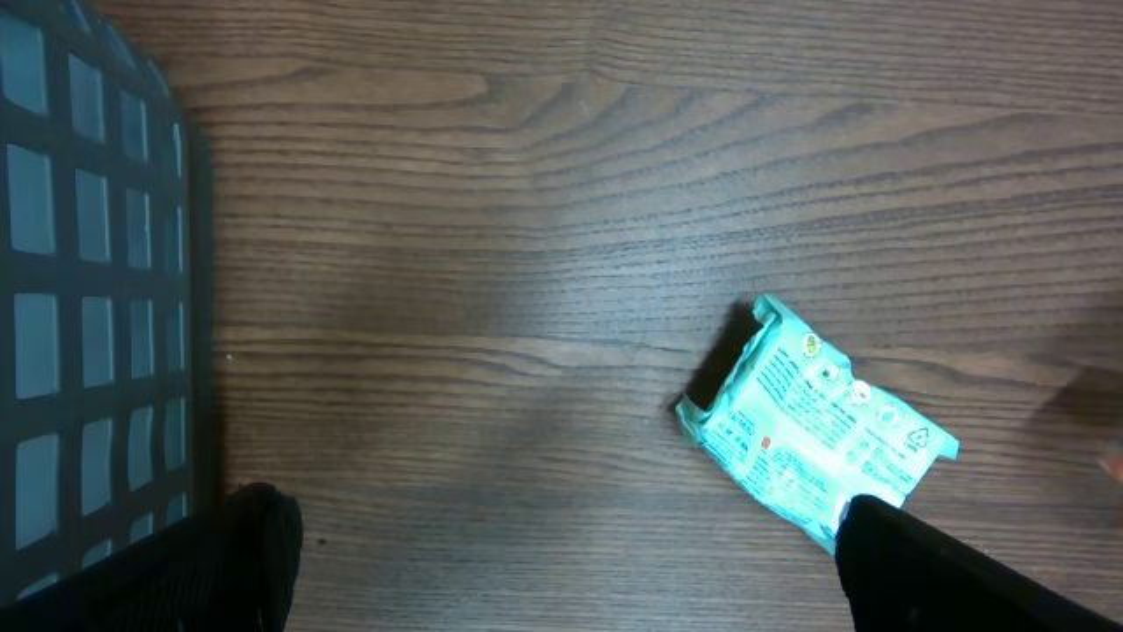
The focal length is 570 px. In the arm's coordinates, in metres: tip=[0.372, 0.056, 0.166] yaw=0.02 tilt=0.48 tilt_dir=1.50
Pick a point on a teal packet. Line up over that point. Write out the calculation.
Teal packet: at (813, 436)
Where the gripper would land: (543, 399)
Error right in the picture: about 0.119 m
Error up in the picture: about -0.013 m
Picture right, in the arm's axes = (cos(yaw), sin(yaw)) = (cos(0.02), sin(0.02)) = (1.000, 0.020)
Picture up, in the arm's axes = (-sin(yaw), cos(yaw)) = (-0.020, 1.000)
Move = error right * picture right + error up * picture up = 0.119 * (1.000, 0.020) + (-0.013) * (-0.020, 1.000) = (0.119, -0.011) m
Goal = tip + move = (0.372, 0.056) + (0.119, -0.011) = (0.491, 0.045) m
Distance to move = sqrt(0.119^2 + (-0.011)^2) = 0.120 m
Lined up before moving (within 0.02 m)? 0.120 >= 0.02, so no
